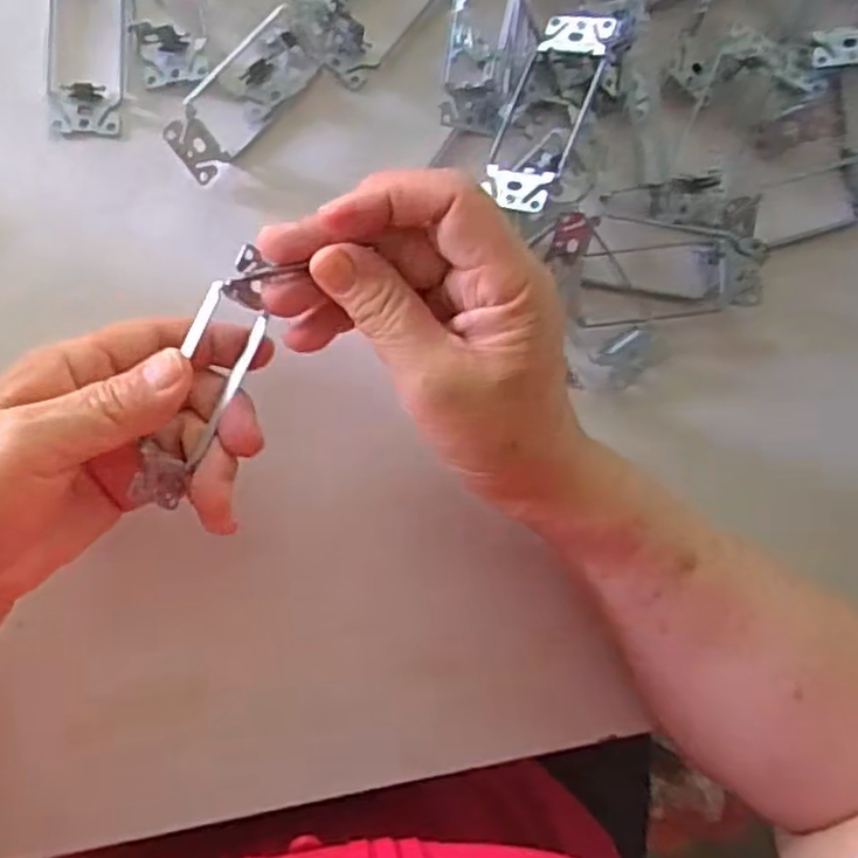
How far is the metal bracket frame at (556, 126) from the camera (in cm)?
39.7
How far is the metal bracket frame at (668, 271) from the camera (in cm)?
40.2
